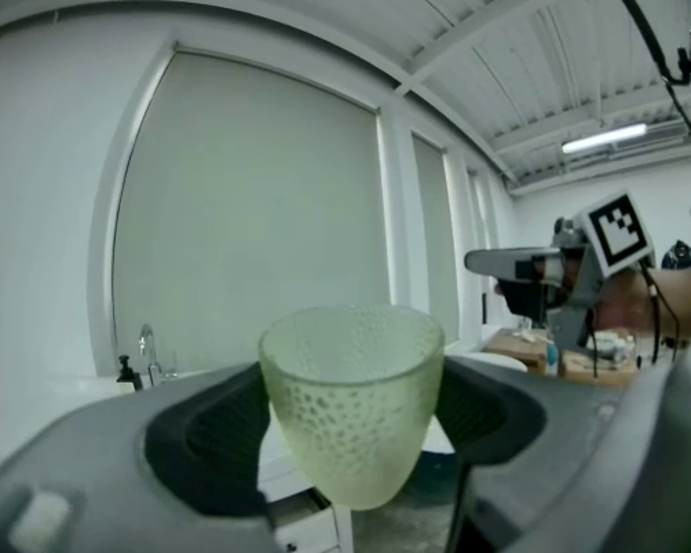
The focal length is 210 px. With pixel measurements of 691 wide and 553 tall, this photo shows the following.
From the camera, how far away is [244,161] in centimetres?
99.8

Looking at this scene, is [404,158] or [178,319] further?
[404,158]

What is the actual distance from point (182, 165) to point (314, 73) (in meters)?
1.198

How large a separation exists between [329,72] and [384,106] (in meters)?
0.597

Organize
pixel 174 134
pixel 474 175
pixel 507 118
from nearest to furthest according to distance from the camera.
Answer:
pixel 174 134 < pixel 507 118 < pixel 474 175

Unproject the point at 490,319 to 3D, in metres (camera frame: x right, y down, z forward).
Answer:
(1.843, 0.576, 2.337)

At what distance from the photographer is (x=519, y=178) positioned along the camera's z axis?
2912 mm

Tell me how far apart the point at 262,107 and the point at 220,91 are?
0.957 ft

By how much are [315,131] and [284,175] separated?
46.3cm

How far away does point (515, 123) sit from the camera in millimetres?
1881

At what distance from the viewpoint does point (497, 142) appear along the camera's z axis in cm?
222.5

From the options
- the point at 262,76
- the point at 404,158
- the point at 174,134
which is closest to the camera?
the point at 174,134

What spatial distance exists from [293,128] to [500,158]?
10.051ft

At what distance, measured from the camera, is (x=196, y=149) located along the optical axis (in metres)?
0.846

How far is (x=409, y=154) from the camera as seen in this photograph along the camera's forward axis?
1.538 metres

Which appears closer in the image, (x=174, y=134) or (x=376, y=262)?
(x=174, y=134)

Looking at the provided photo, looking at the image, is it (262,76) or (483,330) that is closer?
(262,76)

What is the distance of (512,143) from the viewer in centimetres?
207.7

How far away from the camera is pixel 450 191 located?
2153 millimetres

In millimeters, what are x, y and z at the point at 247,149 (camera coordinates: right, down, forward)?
(-571, -733, 1003)

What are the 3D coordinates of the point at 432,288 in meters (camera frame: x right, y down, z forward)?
(0.817, 0.116, 1.869)

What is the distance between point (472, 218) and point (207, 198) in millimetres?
2429

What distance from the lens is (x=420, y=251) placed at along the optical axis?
1536mm
